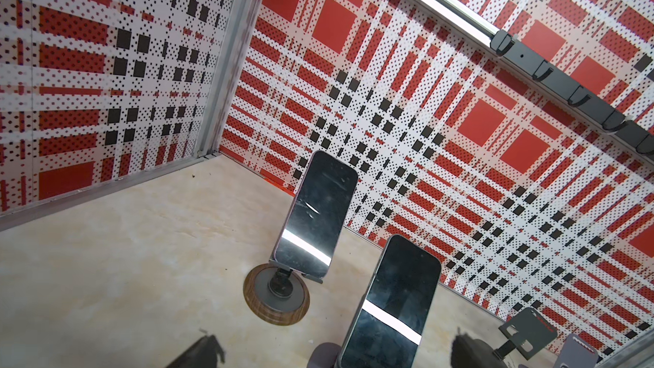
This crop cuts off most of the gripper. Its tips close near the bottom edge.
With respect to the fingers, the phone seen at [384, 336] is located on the right.
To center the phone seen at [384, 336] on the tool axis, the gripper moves 53 mm right and 132 mm down.
